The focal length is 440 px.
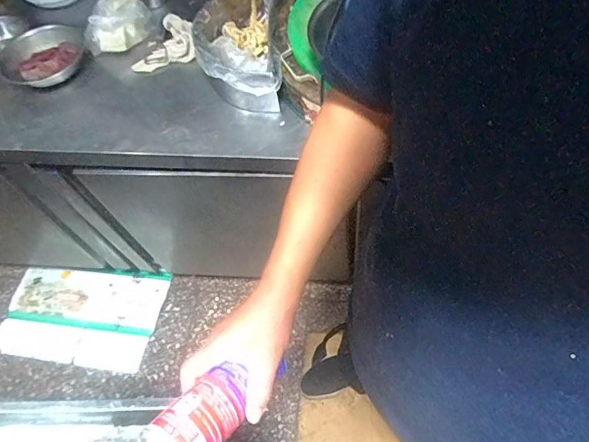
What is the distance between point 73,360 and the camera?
1.527m

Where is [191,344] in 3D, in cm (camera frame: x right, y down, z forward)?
(-34.8, 41.5, 150.8)

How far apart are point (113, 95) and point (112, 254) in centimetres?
66.7

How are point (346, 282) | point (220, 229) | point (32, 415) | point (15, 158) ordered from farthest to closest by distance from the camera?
1. point (346, 282)
2. point (220, 229)
3. point (15, 158)
4. point (32, 415)

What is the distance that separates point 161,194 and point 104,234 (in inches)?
17.11

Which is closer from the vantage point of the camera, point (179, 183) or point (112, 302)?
point (179, 183)

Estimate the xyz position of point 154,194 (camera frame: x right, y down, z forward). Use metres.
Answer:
(-0.342, -0.066, 1.089)

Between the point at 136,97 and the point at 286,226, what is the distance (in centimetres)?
66.5

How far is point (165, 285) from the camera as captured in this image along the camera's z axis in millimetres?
1597

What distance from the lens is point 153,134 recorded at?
0.921m

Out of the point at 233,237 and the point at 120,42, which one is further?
the point at 233,237

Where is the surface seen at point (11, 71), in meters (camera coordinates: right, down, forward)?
(-0.655, -0.347, 1.044)

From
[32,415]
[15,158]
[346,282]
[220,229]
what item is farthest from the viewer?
[346,282]

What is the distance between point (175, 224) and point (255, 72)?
0.524 metres

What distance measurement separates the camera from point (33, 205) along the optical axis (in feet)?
4.215

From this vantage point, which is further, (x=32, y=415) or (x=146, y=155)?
(x=146, y=155)

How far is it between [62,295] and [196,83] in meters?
1.046

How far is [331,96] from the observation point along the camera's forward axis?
46.2cm

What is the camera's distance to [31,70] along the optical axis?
42.05 inches

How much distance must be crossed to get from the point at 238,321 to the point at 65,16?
49.71 inches

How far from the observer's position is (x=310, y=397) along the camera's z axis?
136.4 cm

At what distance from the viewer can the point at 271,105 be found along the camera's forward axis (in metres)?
0.916

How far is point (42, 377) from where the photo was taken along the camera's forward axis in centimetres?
150.1
